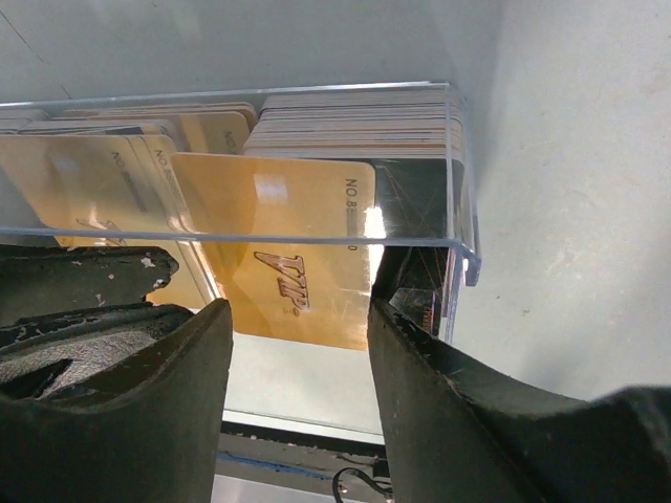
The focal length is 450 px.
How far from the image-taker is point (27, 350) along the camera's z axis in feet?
0.335

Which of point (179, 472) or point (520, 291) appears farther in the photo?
point (520, 291)

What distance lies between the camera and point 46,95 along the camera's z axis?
0.147 meters

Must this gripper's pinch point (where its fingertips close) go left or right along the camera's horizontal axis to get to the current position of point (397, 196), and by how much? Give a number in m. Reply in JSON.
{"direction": "right", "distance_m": 0.027}

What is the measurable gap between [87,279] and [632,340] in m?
0.208

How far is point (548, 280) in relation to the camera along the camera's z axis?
0.174m

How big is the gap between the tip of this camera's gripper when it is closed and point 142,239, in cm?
5.9

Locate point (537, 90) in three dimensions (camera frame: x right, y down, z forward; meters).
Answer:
(0.053, -0.042, 0.122)

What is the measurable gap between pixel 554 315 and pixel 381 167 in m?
0.120

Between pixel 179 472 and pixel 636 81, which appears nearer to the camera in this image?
pixel 179 472

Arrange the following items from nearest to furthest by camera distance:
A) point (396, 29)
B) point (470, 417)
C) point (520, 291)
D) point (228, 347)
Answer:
point (470, 417)
point (396, 29)
point (228, 347)
point (520, 291)

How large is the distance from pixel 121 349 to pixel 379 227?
0.255ft

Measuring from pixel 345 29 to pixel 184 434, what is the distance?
104mm

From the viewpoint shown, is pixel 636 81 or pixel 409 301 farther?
pixel 409 301

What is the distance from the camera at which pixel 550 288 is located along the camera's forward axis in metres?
0.177

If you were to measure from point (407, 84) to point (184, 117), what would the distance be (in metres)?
0.064

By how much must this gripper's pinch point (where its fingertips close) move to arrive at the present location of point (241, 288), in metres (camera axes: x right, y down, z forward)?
(-0.020, -0.005, 0.005)

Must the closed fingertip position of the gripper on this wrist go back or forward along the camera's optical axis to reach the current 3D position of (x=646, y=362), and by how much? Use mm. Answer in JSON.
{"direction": "forward", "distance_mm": 52}

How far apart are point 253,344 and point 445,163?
0.178 metres

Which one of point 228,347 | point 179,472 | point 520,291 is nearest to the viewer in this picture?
point 179,472

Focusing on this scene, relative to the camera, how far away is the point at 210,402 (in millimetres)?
108

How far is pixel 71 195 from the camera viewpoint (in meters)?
0.147

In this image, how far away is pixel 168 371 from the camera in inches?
3.24

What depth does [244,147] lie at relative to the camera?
4.63 inches

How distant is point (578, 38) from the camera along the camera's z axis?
111 millimetres

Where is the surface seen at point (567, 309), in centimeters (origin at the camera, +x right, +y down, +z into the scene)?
(9.1, 2.3, 18.4)

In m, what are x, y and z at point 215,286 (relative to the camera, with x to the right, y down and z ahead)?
(-0.043, 0.012, 0.157)
